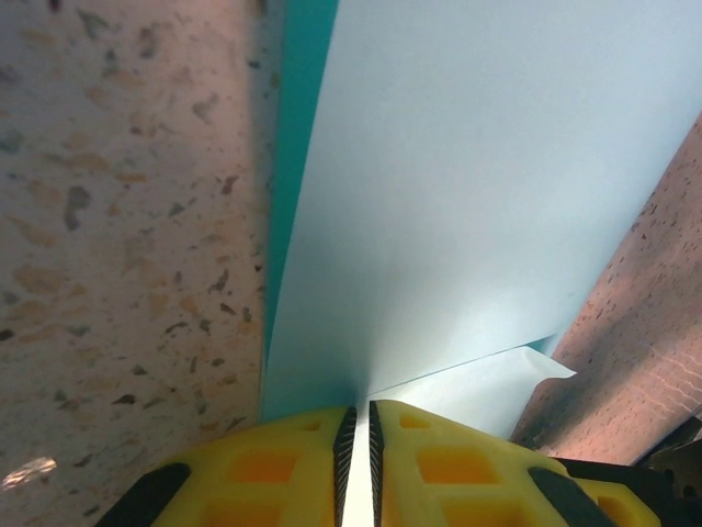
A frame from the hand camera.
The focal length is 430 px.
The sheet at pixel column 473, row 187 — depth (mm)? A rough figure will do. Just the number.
80
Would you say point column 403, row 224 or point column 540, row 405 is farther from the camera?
point column 540, row 405
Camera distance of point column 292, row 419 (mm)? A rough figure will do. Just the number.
79
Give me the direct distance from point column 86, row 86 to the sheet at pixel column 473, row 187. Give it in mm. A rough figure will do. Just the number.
62
